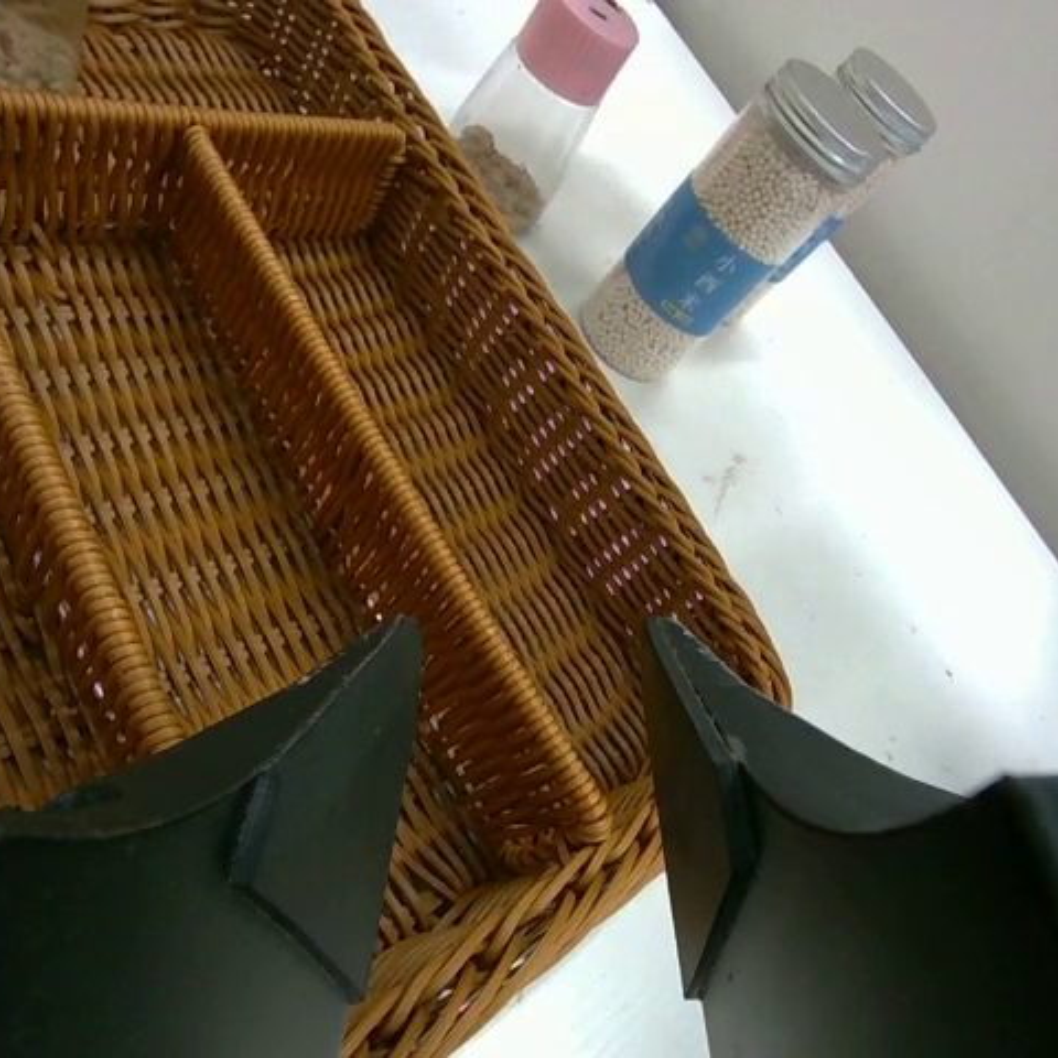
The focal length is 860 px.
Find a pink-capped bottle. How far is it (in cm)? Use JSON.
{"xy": [538, 100], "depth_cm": 38.7}
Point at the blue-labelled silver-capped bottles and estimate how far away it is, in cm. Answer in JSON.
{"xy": [715, 232], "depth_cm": 37.5}
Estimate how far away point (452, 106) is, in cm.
47.3
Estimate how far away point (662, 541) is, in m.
0.305
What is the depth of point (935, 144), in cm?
66.3
